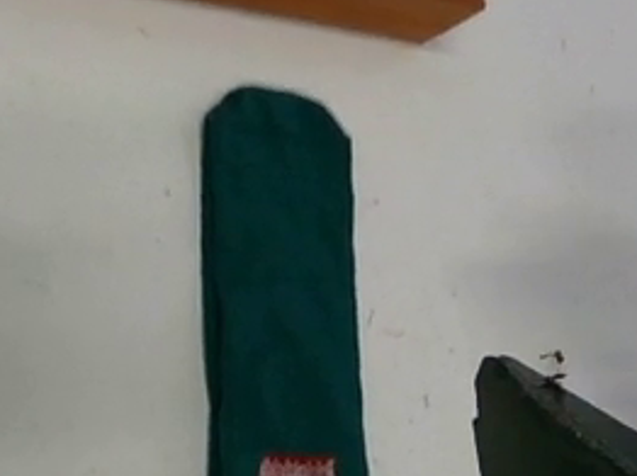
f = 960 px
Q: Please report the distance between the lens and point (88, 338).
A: 37.4 centimeters
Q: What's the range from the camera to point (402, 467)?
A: 46.1 centimeters
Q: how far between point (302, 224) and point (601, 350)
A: 23.6 centimeters
